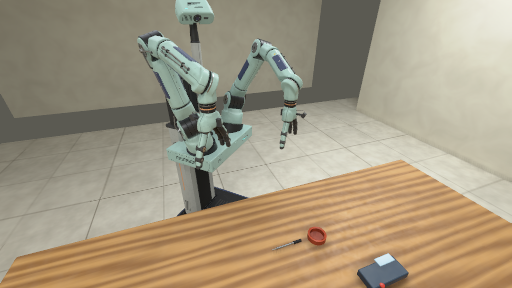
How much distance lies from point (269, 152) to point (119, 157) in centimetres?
200.7

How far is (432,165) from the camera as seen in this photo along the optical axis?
280.1 cm

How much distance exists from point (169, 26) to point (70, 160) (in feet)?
9.815

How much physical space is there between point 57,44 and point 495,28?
6279mm

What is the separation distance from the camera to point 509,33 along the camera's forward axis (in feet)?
7.641

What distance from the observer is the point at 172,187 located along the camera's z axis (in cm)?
243.5

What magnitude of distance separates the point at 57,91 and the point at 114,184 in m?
3.137

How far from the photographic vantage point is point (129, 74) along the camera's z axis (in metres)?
4.496

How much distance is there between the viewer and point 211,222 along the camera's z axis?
3.285 feet

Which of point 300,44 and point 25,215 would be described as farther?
point 300,44

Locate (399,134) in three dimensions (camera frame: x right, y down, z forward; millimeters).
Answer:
(2292, -152, 3564)

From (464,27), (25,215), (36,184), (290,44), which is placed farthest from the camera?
(290,44)

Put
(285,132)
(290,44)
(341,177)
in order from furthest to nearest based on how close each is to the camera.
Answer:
(290,44) > (341,177) > (285,132)

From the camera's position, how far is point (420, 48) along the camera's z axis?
10.406ft

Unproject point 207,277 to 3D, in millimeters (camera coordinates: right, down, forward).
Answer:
(-171, 471, 787)

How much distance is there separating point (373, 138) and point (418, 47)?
4.647 feet

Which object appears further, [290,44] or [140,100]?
[290,44]

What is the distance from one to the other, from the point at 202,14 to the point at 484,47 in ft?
10.601

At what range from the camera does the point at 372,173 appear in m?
1.321

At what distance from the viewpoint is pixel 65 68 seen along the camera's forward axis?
4103 mm

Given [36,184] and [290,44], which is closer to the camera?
[36,184]

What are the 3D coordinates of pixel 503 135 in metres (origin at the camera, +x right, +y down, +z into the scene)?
(2.777, -0.095, 2.505)

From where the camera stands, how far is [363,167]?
2764 mm
